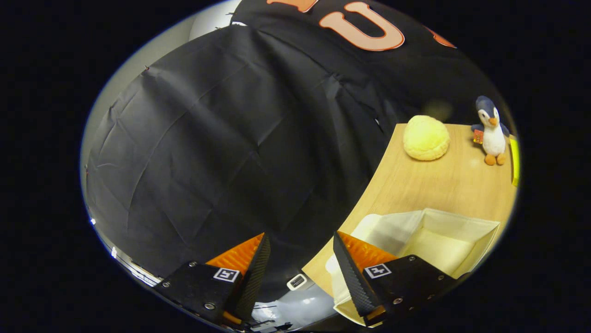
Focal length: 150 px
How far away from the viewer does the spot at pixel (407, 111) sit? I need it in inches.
22.8 in.

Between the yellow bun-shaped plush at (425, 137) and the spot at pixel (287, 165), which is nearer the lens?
The yellow bun-shaped plush at (425, 137).

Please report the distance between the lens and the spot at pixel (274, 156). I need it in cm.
66.6 cm.

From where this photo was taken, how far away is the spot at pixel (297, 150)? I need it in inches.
28.1 in.

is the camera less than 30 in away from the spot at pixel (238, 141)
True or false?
True.

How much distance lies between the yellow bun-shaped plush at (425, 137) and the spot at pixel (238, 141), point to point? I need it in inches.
26.3 in.

